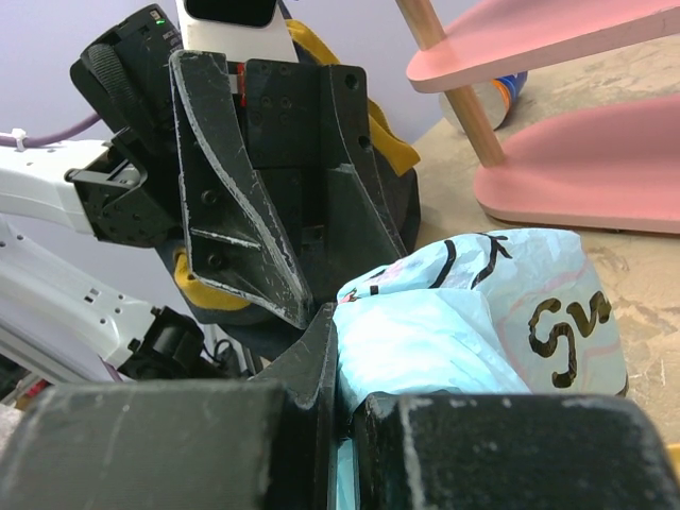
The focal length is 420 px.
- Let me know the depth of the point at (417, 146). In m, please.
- The z-distance from the camera to the point at (417, 146) is 0.77 m.
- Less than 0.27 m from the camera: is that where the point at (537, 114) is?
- no
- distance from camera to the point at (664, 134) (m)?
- Relative to the camera, the point at (664, 134) sits at a depth of 0.40 m.
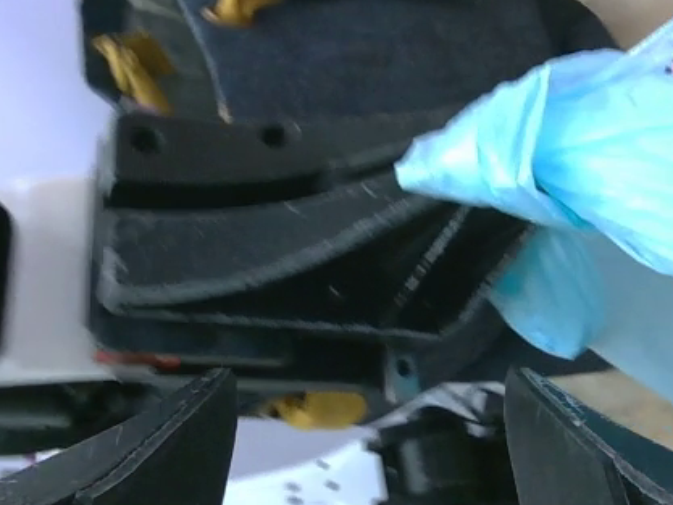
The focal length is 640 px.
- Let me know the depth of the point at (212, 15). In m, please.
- The z-distance from the camera to the point at (212, 15) is 0.32 m.
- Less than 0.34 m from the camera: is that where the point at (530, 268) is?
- yes
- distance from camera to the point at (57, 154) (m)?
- Relative to the camera, the point at (57, 154) sits at a depth of 0.64 m.
